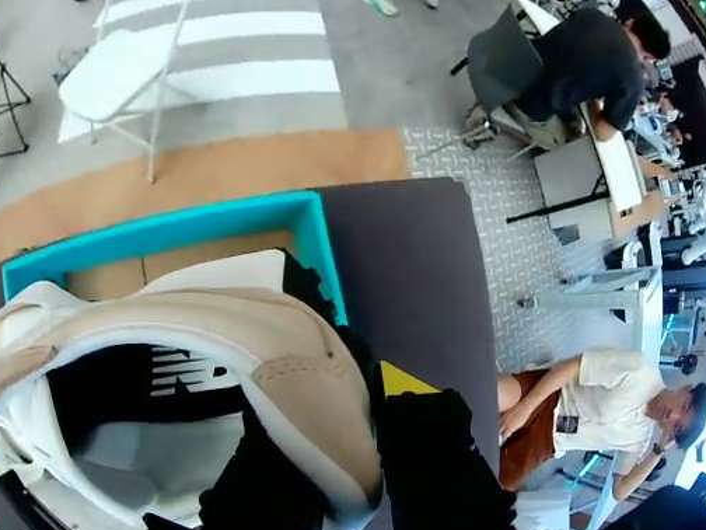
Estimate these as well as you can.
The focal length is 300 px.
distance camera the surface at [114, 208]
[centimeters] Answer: 89.2 centimeters
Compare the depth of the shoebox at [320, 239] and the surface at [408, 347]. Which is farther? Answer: the surface at [408, 347]
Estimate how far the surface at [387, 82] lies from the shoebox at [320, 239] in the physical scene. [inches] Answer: 58.7 inches
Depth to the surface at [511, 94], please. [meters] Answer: 0.816 meters
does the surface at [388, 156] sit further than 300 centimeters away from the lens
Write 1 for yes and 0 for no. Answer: 0
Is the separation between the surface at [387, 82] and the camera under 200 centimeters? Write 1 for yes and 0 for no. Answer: 1
